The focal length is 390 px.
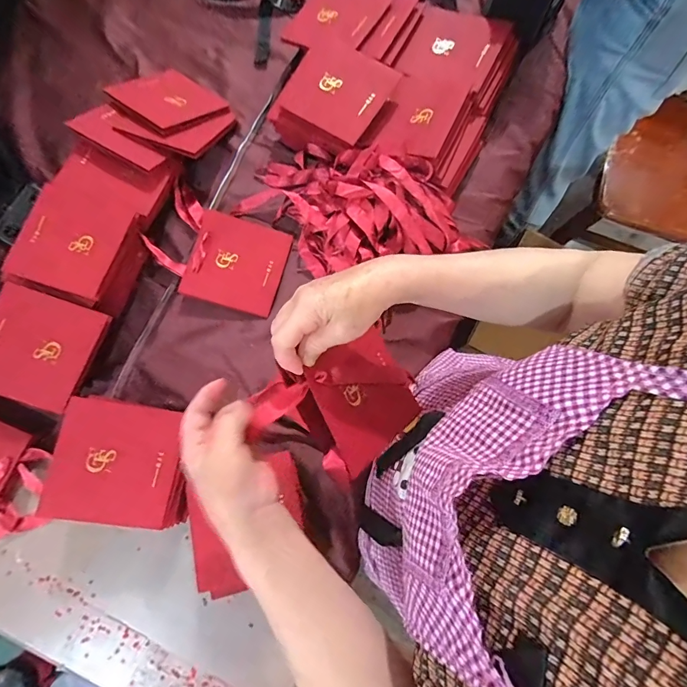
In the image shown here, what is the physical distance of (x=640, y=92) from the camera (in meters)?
0.653

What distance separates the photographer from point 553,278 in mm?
352

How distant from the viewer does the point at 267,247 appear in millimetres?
616

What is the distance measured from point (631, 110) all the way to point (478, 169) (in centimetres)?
31.8

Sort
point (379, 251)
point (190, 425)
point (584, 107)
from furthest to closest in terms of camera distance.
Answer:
point (584, 107) > point (379, 251) > point (190, 425)

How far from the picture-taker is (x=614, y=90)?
2.184ft

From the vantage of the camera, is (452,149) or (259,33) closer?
(452,149)

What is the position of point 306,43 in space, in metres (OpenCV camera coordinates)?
(-0.062, -0.498, 0.645)

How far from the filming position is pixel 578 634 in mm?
172

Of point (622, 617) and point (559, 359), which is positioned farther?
point (559, 359)

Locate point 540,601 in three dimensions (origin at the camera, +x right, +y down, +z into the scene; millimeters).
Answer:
(97, 127, 191)

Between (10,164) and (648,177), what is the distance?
145.5 cm

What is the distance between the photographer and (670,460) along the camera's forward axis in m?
0.184

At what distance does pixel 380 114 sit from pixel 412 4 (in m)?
0.213

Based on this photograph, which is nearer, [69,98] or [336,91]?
[336,91]

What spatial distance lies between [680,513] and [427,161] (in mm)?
525

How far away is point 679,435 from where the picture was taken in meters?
0.187

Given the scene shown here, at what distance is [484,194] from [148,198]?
0.533 meters

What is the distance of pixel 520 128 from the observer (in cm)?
67.2

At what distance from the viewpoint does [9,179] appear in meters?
0.628

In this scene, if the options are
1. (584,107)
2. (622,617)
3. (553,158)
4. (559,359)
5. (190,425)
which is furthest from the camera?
(553,158)

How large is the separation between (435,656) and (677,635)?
139mm

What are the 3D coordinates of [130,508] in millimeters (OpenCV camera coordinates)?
(-257, 199, 467)
